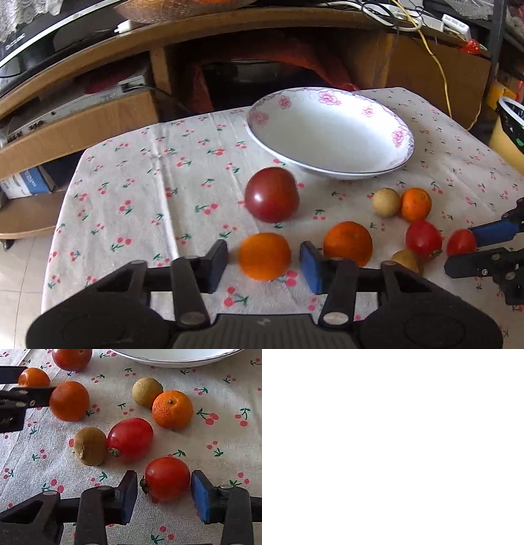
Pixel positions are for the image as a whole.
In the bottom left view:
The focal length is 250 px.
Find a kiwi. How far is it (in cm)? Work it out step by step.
Position in the image: (90, 445)
Edges: (90, 427), (90, 466)
Size in the image = 466 − 427 = 39 px
Actual size ≈ 2.8 cm
Distance from the camera = focal length × actual size / size in the image = 250 × 2.8 / 39 = 17.9 cm
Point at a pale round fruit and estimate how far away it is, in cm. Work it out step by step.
Position in the image: (147, 392)
Edges: (137, 404), (154, 379)
Size in the image = √((154 − 137)² + (404 − 379)²) = 30 px
Actual size ≈ 2.5 cm
Distance from the camera = focal length × actual size / size in the image = 250 × 2.5 / 30 = 20.8 cm
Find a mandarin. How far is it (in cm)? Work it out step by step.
Position in the image: (172, 409)
Edges: (153, 403), (192, 417)
Size in the image = √((192 − 153)² + (417 − 403)²) = 41 px
Actual size ≈ 3.1 cm
Distance from the camera = focal length × actual size / size in the image = 250 × 3.1 / 41 = 18.9 cm
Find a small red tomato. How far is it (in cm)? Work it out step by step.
Position in the image: (167, 476)
Edges: (165, 456), (166, 502)
Size in the image = √((166 − 165)² + (502 − 456)²) = 46 px
Actual size ≈ 2.9 cm
Distance from the camera = focal length × actual size / size in the image = 250 × 2.9 / 46 = 15.8 cm
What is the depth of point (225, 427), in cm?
19.3
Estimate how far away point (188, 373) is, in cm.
23.5
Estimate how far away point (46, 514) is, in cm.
6.9
